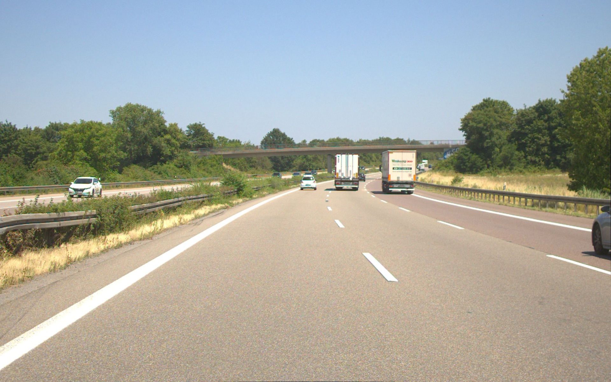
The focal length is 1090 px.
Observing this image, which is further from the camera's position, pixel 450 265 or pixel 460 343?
pixel 450 265

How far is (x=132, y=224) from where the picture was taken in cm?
3014

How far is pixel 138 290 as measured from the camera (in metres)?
14.6

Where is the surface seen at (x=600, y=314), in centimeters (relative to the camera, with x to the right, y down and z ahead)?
(342, 146, 1259)

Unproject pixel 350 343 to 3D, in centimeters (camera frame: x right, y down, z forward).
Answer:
(44, 145, 1016)

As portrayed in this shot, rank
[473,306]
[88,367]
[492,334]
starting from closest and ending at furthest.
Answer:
[88,367] → [492,334] → [473,306]

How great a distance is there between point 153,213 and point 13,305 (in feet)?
71.4

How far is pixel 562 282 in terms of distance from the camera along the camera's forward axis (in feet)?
55.0

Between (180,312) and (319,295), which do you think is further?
(319,295)

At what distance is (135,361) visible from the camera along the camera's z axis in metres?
9.05

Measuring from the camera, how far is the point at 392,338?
10.5 m

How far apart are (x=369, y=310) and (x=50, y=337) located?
3904 mm

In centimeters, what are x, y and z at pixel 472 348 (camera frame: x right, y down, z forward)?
(153, 145, 990)

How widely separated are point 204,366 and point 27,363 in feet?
4.85

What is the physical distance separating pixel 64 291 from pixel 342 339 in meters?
5.46

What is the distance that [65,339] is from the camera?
10.3 meters

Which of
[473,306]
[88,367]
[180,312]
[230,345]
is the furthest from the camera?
[473,306]

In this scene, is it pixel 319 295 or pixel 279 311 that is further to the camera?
pixel 319 295

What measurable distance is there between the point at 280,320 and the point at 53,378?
3877 millimetres

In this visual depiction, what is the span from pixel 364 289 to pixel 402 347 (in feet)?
16.8

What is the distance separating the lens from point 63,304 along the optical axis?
13042 millimetres

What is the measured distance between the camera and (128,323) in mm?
11392

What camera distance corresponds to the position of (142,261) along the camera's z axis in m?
19.6
